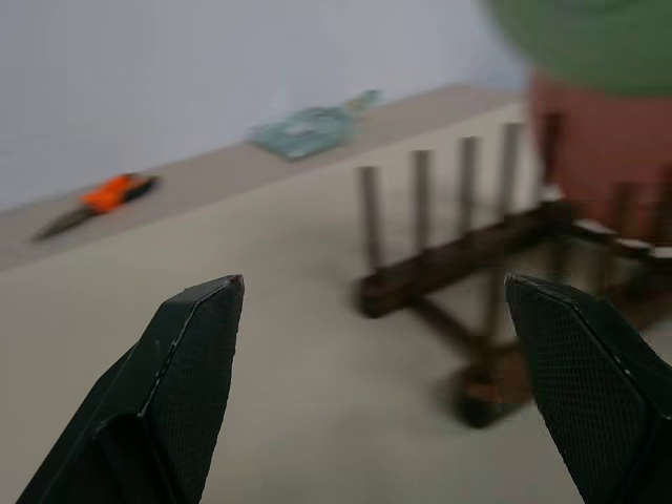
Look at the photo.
Which of the point at (611, 330) and the point at (416, 410) is at the front, depth-wise? point at (611, 330)
How far from the camera would you say the point at (184, 344) is? [cm] Just the number. 6.9
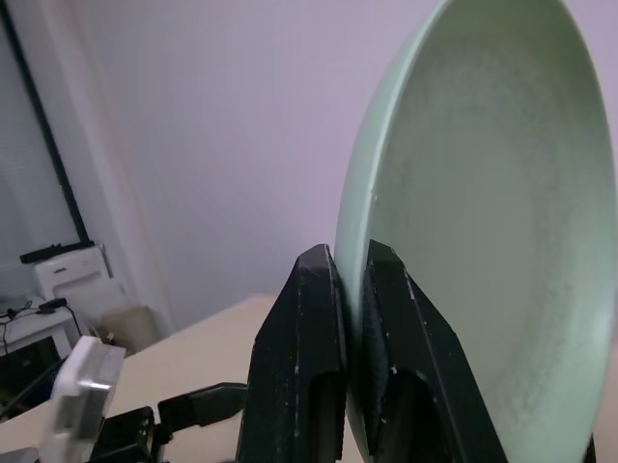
Which of the point at (479, 56) and the point at (351, 234) is at the front, depth-wise? point at (351, 234)
How far from the camera would you say the point at (506, 431) is? [cm] Just the number. 15.1
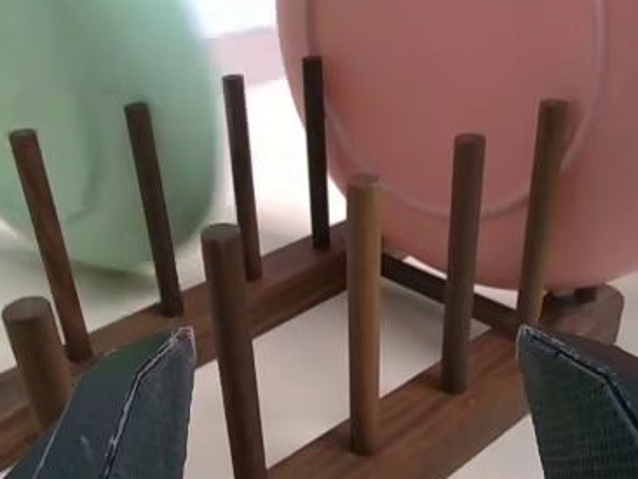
Which of the point at (614, 436) and the point at (112, 242) is at the front, depth-wise? point at (614, 436)
How far from the camera would you say the point at (16, 80) is? [cm] Just the number. 24.6
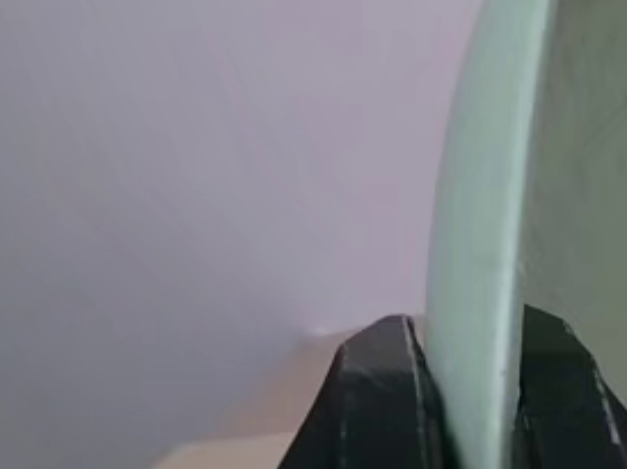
How far from the camera would you say the point at (509, 431) is? [cm] Just the number. 6.7
